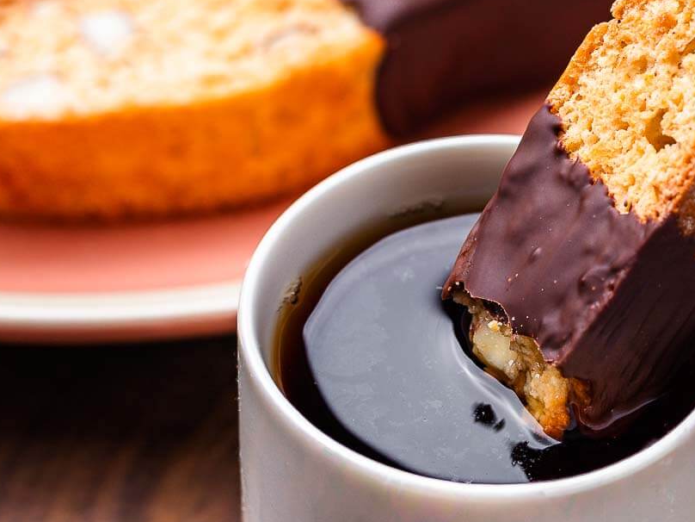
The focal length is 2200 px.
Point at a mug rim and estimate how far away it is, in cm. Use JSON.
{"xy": [433, 483], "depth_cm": 26.3}
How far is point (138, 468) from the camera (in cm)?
36.1
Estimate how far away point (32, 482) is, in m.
0.359
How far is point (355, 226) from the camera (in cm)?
31.2
